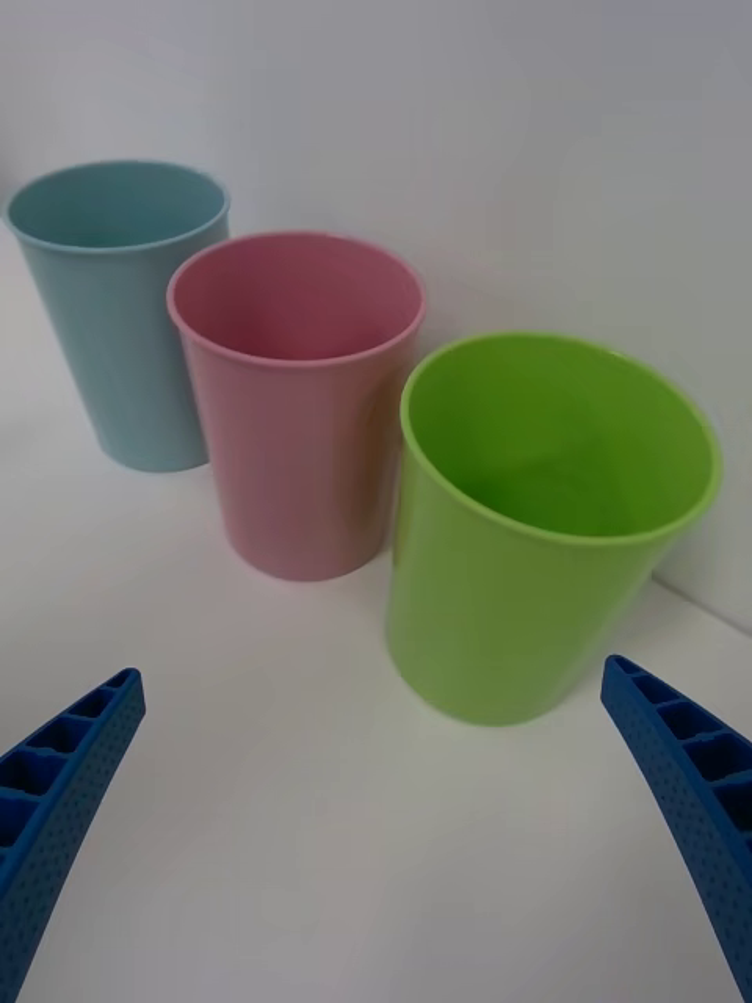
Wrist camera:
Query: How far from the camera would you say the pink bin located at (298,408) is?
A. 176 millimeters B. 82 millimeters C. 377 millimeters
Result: C
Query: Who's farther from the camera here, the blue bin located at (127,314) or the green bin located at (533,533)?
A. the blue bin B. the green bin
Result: A
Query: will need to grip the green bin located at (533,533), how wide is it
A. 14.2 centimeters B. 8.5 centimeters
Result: A
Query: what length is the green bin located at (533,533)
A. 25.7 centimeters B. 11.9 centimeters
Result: A
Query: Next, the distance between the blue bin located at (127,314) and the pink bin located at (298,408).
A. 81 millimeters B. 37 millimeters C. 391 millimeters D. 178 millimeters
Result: D
